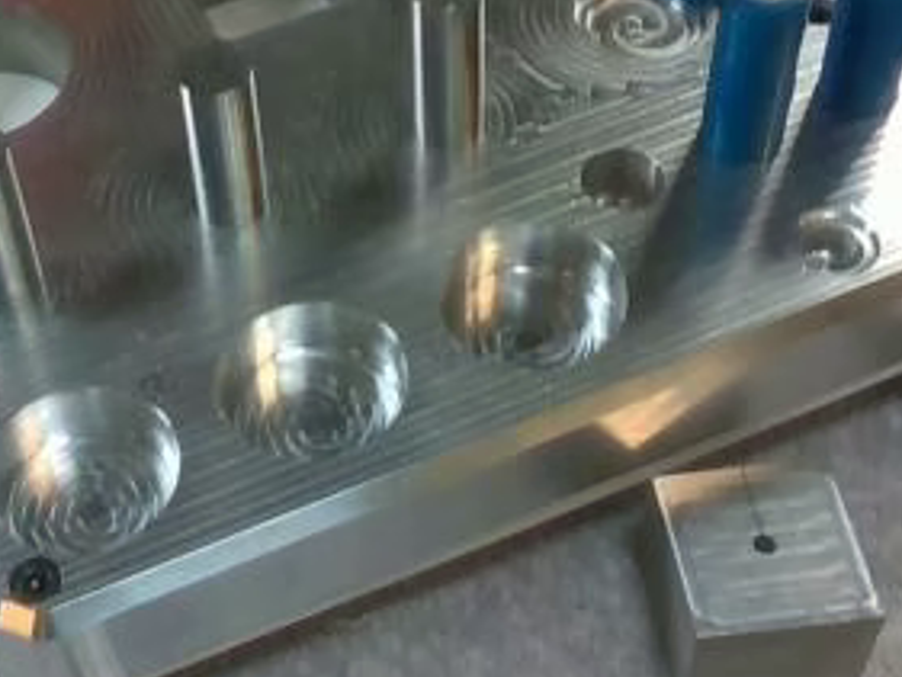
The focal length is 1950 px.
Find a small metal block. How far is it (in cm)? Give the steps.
Position in the image: (765, 601)
Edge pixels: (649, 589), (867, 569)
Span in the image = √((867 − 649)² + (589 − 569)²) = 219 px
Physical span ≈ 4.5 cm
Distance from the camera = focal length × physical span / span in the image = 1950 × 4.5 / 219 = 40.1 cm
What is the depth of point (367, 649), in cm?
43.5
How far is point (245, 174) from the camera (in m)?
0.43
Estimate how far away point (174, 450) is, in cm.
40.4
